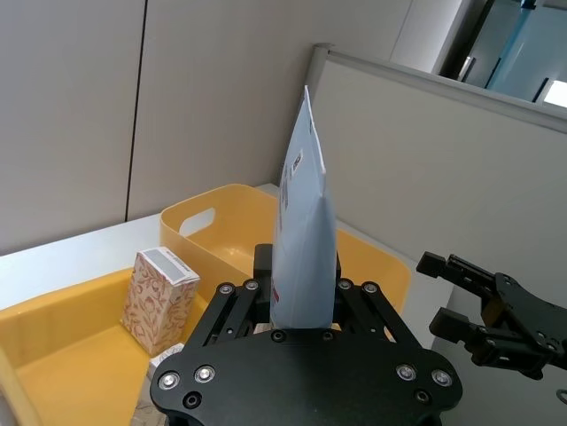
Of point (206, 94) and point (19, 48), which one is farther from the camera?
Point (206, 94) is the more distant one.
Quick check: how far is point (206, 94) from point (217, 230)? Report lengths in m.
Just about 0.231 m.
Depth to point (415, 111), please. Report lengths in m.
Roughly 0.661 m.
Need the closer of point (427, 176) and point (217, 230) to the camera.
Pretty sure it's point (217, 230).
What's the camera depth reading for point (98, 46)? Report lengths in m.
Somewhere near 0.423 m.
